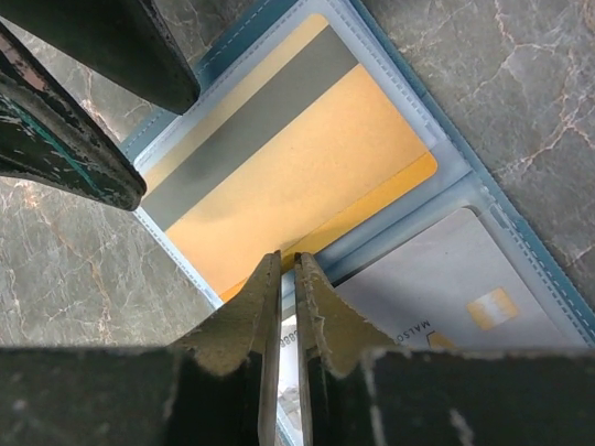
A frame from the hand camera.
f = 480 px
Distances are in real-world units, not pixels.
the spot at (x=65, y=67) → the spot at (x=552, y=390) length = 21.2 centimeters
the spot at (x=420, y=311) camera depth = 13.5 centimeters
estimated 3D distance, the spot at (x=103, y=104) to the spot at (x=311, y=332) = 14.6 centimeters
distant one of the spot at (x=311, y=332), the spot at (x=552, y=390) = the spot at (x=311, y=332)
